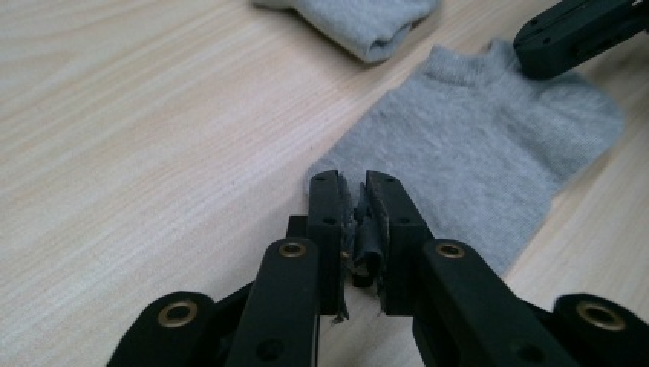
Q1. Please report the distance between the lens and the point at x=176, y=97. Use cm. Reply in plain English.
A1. The distance from the camera to the point at x=176, y=97 is 14.1 centimetres.

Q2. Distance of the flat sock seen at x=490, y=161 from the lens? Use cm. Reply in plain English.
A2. Along the camera's viewing axis, the flat sock seen at x=490, y=161 is 14.0 centimetres out.

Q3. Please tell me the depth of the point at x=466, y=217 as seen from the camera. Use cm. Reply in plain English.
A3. The distance between the lens and the point at x=466, y=217 is 12.7 centimetres.

